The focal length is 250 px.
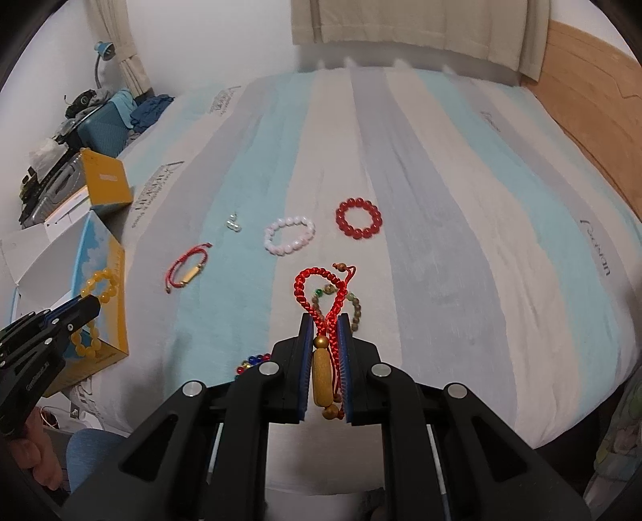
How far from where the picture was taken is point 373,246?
1.087 feet

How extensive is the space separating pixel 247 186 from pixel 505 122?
2.908 feet

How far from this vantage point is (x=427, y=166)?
44.2cm

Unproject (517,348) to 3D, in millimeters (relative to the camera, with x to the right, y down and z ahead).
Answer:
(237, 109, 229)

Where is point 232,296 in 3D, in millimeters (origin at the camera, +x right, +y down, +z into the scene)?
(-123, 46, 301)

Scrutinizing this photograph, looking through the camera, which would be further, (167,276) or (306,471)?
(167,276)

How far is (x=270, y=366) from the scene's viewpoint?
75mm

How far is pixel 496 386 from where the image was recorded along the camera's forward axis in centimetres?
20.9

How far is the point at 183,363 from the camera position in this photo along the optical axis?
0.824ft

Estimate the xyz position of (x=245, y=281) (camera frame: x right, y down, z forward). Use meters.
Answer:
(-0.108, 0.027, 0.311)

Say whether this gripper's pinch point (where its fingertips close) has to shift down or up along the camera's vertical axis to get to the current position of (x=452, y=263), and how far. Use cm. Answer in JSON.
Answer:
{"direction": "up", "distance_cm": 3.3}

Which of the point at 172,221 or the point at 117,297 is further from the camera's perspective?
the point at 172,221

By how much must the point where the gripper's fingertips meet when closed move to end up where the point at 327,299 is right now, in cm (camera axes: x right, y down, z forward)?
(-0.2, 0.9, 16.0)

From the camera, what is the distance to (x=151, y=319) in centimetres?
28.5

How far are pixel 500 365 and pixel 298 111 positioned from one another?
0.779m

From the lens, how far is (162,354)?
0.839ft

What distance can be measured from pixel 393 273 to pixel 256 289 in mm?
175

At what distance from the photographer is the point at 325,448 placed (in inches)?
7.72

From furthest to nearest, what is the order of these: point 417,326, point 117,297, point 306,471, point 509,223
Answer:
1. point 509,223
2. point 117,297
3. point 417,326
4. point 306,471

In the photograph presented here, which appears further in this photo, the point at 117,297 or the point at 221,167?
the point at 221,167

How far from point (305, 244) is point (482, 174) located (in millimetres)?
399

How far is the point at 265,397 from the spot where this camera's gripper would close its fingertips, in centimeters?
6.7

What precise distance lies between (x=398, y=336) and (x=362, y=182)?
0.891 feet

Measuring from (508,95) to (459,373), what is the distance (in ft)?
4.064

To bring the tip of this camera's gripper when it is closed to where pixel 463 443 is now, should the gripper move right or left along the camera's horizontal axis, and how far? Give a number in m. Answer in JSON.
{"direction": "right", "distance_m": 0.032}

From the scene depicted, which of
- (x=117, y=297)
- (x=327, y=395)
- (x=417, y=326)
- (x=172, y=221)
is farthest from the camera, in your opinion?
(x=172, y=221)

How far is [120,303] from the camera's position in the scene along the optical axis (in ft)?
0.950
